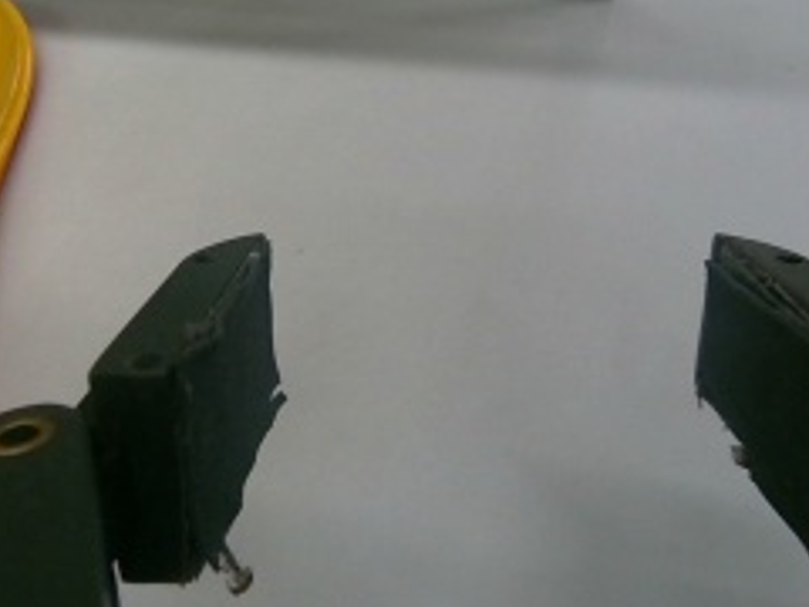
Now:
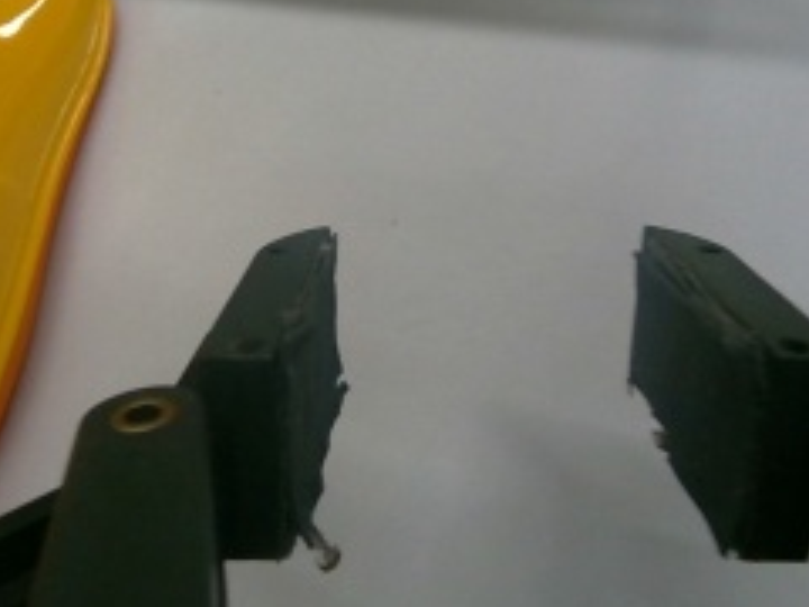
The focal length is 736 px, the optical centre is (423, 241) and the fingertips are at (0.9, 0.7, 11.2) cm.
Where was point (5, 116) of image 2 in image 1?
out of view
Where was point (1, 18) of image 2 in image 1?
out of view
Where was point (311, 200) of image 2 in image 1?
[233, 228]
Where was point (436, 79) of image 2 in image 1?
[347, 111]
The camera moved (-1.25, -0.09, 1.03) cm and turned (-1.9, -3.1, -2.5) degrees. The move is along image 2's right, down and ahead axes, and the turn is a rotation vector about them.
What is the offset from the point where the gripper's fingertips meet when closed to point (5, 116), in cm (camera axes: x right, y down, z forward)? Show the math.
In image 1: out of view, so can't triangulate
Estimated depth ≈ 18.7 cm
Right of the camera = (x - centre x) * depth / focal length = (5 - 423) * 18.7 / 736 = -10.6 cm
Down from the camera = (y - centre y) * depth / focal length = (116 - 241) * 18.7 / 736 = -3.2 cm
Offset = (right, down, depth) - fingertips = (-10.6, -3.2, 18.7) - (0.9, 0.7, 11.2) = (-11.5, -3.9, 7.5) cm
Would closing now pinch that exact spot? no
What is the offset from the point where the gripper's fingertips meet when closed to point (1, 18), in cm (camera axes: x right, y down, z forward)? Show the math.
In image 1: out of view, so can't triangulate
Estimated depth ≈ 19.8 cm
Right of the camera ≈ -11.5 cm
Down from the camera ≈ -6.1 cm
Offset = (right, down, depth) - fingertips = (-11.5, -6.1, 19.8) - (0.9, 0.7, 11.2) = (-12.4, -6.8, 8.6) cm
Would closing now pinch that exact spot? no
